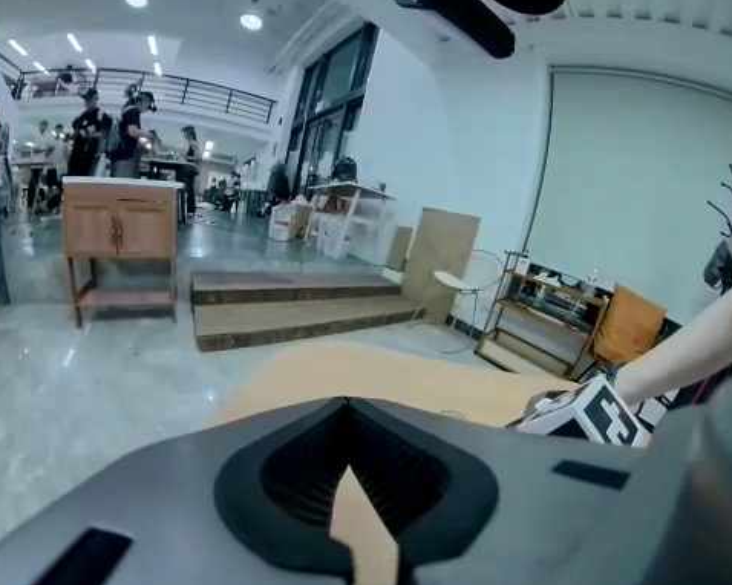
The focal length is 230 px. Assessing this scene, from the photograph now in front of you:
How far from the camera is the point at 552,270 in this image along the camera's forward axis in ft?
5.19

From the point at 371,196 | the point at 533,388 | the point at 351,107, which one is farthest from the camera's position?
the point at 351,107

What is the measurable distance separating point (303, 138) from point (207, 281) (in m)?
4.67

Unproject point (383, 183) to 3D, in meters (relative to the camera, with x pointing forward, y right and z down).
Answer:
(2.219, 0.191, -1.116)

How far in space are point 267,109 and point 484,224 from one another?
595.1 cm

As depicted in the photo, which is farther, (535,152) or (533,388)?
(535,152)

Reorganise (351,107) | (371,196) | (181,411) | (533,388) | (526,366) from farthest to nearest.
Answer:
(351,107)
(371,196)
(526,366)
(181,411)
(533,388)

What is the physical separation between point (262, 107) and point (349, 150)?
3343 millimetres

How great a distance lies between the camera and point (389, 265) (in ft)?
8.13

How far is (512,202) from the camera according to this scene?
63.18 inches

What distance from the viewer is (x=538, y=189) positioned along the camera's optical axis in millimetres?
1570

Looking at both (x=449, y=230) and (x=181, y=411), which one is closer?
(x=181, y=411)

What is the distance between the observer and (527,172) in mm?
1482

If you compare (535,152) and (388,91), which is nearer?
(535,152)

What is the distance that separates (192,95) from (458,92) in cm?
565.0

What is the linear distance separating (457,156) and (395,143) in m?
0.86

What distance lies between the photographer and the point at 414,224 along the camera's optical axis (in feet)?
7.57

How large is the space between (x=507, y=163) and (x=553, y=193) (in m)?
0.44

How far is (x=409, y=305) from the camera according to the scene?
2.05 meters

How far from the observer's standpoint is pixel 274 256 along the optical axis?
71.85 inches

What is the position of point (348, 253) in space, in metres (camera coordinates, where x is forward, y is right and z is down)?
(2.761, -0.211, -0.475)

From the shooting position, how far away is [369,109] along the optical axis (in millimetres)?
2647

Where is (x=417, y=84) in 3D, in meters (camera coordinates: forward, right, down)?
(2.071, 0.631, -2.353)
